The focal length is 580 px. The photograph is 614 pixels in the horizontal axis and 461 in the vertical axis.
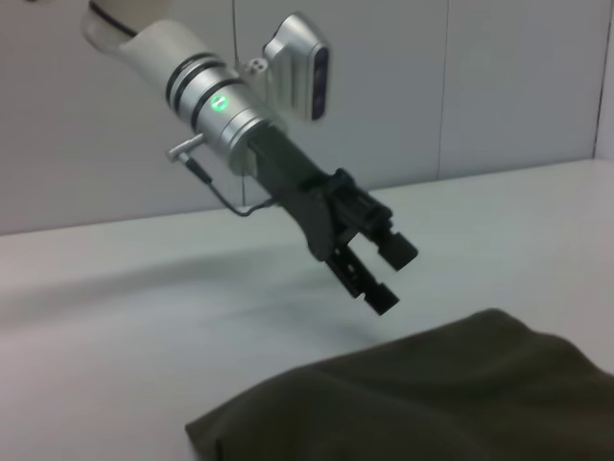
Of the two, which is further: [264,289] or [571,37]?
[571,37]

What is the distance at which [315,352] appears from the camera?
461 millimetres

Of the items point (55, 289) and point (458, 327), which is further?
point (55, 289)

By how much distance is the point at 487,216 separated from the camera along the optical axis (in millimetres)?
842

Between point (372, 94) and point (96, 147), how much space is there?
455 millimetres

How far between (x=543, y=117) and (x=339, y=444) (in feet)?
3.335

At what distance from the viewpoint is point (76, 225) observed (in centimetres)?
83.8

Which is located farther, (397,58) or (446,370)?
(397,58)

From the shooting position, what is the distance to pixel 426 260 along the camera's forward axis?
661mm

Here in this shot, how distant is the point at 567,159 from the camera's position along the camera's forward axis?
123.2 cm

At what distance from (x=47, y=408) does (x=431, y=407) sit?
0.255 meters

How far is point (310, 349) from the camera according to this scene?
0.467 metres

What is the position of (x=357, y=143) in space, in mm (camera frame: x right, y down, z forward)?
(77, -154, 1006)

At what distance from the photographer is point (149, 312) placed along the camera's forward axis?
1.784ft

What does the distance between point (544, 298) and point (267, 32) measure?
1.877ft

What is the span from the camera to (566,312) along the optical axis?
1.698 ft

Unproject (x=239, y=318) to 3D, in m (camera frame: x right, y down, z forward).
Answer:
(-0.067, 0.078, 0.528)

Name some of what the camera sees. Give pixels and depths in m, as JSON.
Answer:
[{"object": "grey wall", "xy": [500, 87], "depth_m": 1.105}]
